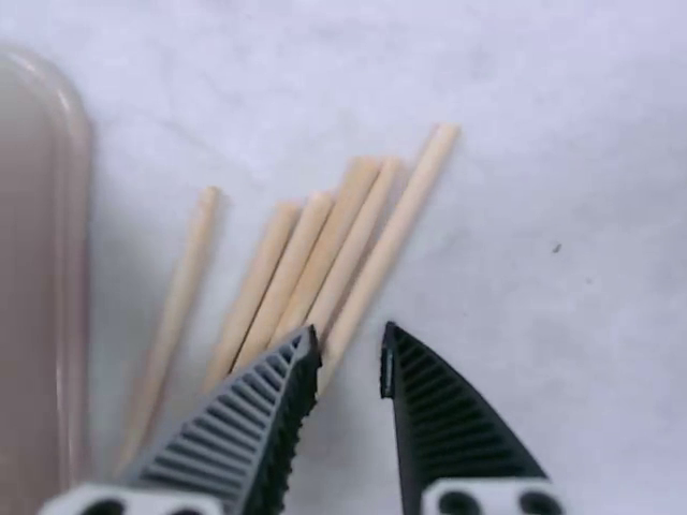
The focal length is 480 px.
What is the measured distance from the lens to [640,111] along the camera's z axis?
0.343 ft

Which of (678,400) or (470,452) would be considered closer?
(470,452)

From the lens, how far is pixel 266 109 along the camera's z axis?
0.366 feet

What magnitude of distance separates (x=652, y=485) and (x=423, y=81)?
0.413 feet

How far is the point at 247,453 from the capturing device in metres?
0.09

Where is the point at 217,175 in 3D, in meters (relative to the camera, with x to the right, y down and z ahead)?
(-0.031, -0.020, 0.118)

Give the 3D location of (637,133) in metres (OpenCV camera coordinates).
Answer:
(0.064, -0.027, 0.106)

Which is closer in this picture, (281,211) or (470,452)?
(470,452)

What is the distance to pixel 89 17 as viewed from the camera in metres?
0.11

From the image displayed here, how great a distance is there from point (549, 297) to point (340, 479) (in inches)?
3.14

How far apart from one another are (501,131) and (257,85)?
5.6 cm

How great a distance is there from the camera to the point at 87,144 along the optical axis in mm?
117

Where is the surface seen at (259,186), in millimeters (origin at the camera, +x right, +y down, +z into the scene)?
(-21, -18, 117)

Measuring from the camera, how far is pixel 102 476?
0.15 meters

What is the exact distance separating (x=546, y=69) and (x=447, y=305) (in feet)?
0.19

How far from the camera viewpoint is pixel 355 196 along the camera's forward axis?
11.5 cm

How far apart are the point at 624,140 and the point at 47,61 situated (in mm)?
131

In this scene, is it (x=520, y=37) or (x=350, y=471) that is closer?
(x=520, y=37)

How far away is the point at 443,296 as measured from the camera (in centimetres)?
12.3

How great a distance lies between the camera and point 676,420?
12.7 cm
